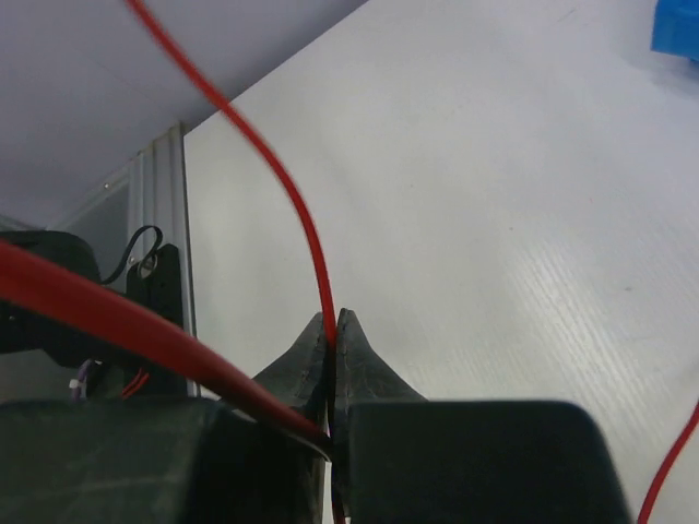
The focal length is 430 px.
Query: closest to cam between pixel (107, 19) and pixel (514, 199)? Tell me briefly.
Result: Between pixel (107, 19) and pixel (514, 199), the lens is nearest to pixel (514, 199).
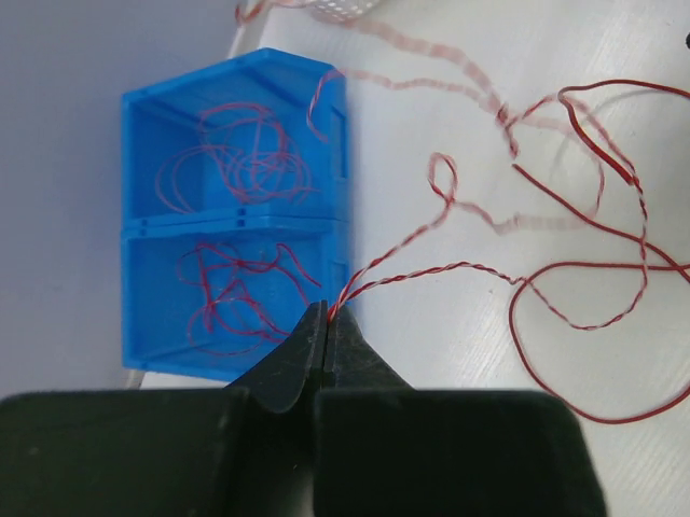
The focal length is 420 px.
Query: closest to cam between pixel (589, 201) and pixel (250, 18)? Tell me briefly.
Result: Between pixel (589, 201) and pixel (250, 18), the lens is nearest to pixel (589, 201).
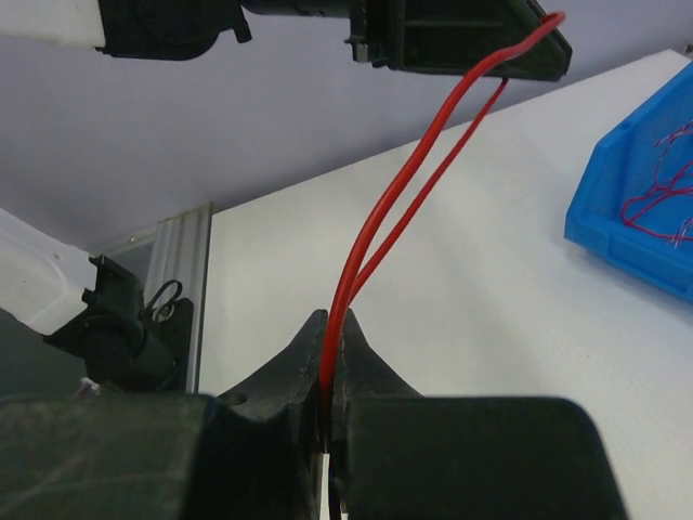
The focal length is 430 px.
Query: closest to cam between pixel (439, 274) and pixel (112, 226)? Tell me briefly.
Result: Between pixel (439, 274) and pixel (112, 226), the lens is nearest to pixel (439, 274).
